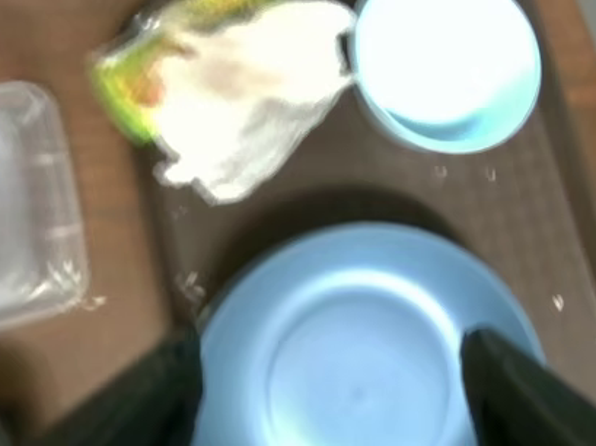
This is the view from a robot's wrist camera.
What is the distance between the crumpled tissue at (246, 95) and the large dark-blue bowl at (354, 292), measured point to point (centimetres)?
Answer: 14 centimetres
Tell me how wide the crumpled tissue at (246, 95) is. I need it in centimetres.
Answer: 11 centimetres
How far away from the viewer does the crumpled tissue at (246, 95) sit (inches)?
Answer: 12 inches
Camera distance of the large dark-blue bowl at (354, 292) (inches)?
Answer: 12 inches
